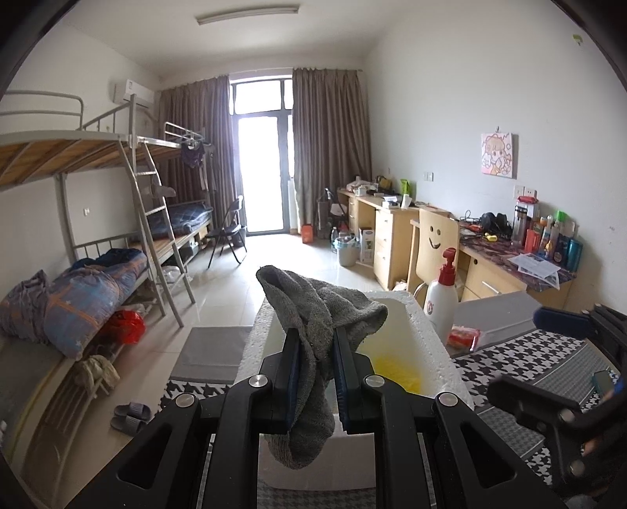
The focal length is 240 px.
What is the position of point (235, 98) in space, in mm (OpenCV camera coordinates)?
(-1241, -2714, 2887)

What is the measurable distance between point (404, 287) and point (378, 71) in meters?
2.975

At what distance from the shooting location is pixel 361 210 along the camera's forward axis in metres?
2.529

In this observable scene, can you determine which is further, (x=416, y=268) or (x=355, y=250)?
(x=355, y=250)

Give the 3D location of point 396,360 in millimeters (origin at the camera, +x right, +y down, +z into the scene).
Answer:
(94, 101, 255)

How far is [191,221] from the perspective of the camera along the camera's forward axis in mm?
2691

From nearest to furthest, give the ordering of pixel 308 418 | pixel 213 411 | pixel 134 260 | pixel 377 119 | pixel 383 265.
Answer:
pixel 213 411, pixel 308 418, pixel 134 260, pixel 383 265, pixel 377 119

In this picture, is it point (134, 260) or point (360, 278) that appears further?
point (360, 278)

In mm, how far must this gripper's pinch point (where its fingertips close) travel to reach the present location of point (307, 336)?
19

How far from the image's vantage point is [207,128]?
287.1cm

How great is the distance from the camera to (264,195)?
3580 mm

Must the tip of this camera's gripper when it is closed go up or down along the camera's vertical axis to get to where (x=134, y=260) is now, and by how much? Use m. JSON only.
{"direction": "up", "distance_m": 0.120}

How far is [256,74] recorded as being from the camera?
2.680 meters

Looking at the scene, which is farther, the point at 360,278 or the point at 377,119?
the point at 377,119

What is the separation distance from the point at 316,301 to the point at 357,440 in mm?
92

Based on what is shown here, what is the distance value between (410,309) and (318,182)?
3.498 m

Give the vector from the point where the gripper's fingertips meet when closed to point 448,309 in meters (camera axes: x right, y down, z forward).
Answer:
(0.195, 0.019, 0.181)

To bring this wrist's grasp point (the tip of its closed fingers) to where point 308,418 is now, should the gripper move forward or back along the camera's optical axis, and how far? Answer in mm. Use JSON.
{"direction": "back", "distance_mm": 33}

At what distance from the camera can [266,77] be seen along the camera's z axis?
9.059 feet

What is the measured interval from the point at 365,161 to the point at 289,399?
12.585 ft

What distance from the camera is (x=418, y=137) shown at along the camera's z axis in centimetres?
200.0

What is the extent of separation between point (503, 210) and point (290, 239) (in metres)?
2.907

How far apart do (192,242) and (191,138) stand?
1.367 meters

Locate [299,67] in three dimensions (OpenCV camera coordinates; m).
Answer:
(-0.243, -3.134, 2.688)

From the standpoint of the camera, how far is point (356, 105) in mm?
3030

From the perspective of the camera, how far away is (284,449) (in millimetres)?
87

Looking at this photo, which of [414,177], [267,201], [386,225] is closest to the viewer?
[386,225]
